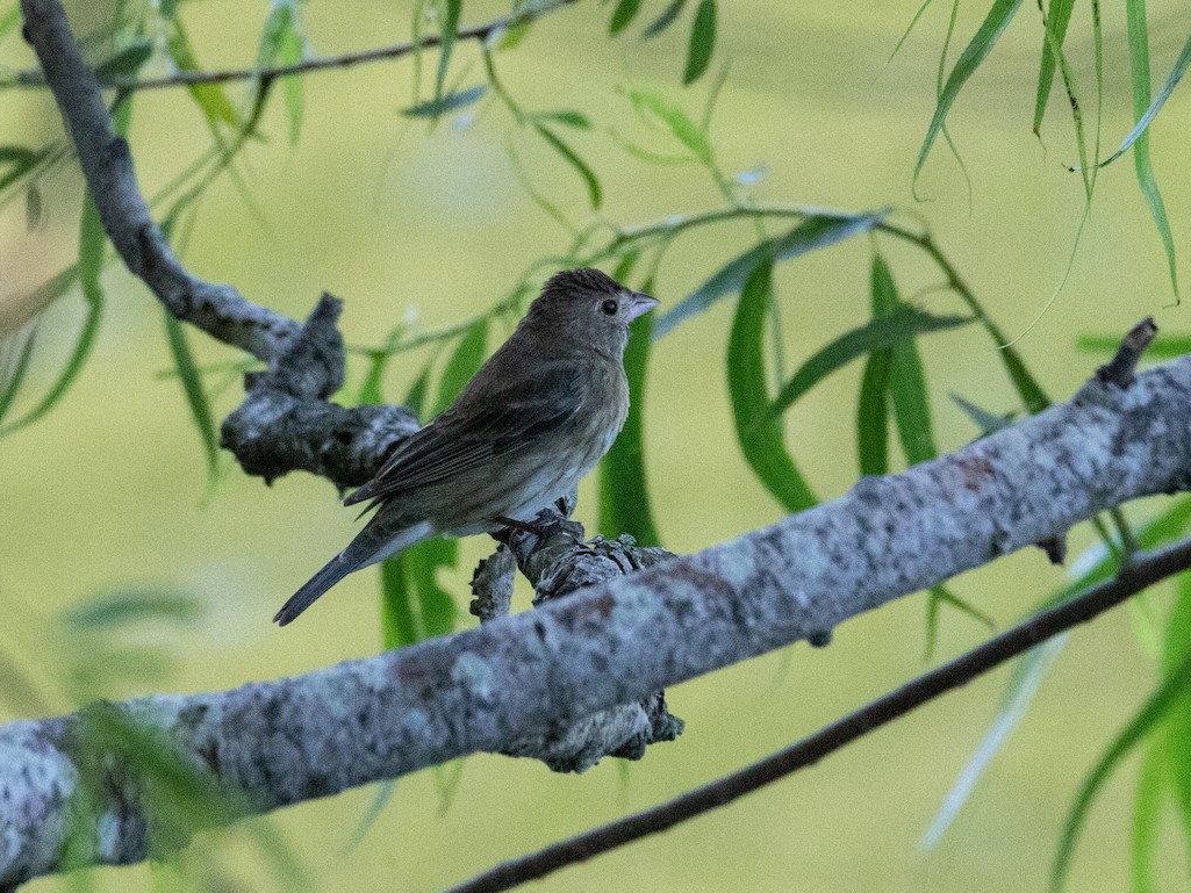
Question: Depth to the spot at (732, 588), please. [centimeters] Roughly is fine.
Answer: 33

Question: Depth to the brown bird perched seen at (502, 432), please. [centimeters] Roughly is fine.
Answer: 53

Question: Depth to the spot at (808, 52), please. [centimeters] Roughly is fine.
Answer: 61

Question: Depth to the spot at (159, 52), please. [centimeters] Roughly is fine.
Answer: 55

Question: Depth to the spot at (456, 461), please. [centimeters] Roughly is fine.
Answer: 51

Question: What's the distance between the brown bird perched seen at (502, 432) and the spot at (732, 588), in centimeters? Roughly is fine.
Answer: 21

